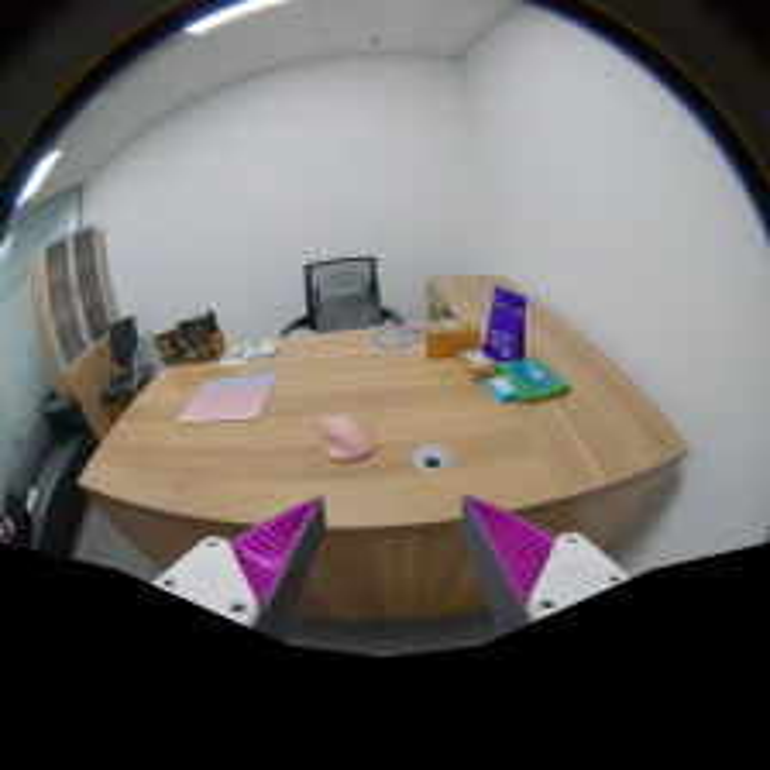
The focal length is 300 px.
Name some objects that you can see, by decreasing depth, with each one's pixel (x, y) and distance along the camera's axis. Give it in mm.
black mesh office chair: [342, 293], 1562 mm
small brown box: [207, 348], 929 mm
small brown box: [166, 345], 914 mm
small brown box: [441, 338], 796 mm
purple snack bag: [507, 328], 735 mm
pink mouse pad: [245, 397], 727 mm
small brown box: [479, 366], 711 mm
green packet: [534, 383], 643 mm
blue small box: [503, 390], 642 mm
pink computer mouse: [345, 438], 534 mm

